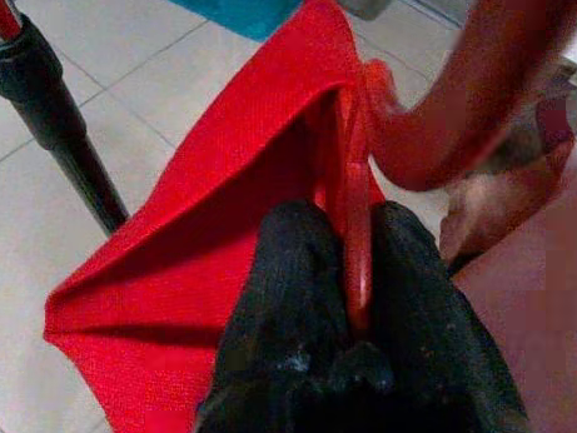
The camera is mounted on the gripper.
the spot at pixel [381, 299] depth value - 7 centimeters
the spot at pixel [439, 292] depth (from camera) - 7 centimeters
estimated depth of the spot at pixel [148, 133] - 103 centimeters
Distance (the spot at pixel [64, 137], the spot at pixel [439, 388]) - 27 centimeters
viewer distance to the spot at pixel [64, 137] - 28 centimeters
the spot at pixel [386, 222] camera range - 8 centimeters
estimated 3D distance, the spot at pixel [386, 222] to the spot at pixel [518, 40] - 3 centimeters
